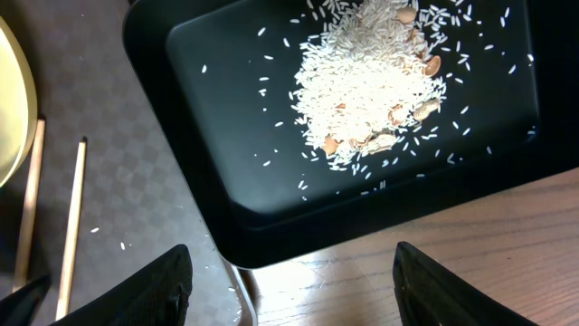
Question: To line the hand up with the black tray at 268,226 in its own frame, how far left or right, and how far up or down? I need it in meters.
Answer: Shift 0.016m left and 0.079m down.

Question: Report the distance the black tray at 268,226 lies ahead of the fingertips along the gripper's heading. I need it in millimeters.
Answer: Still 127mm.

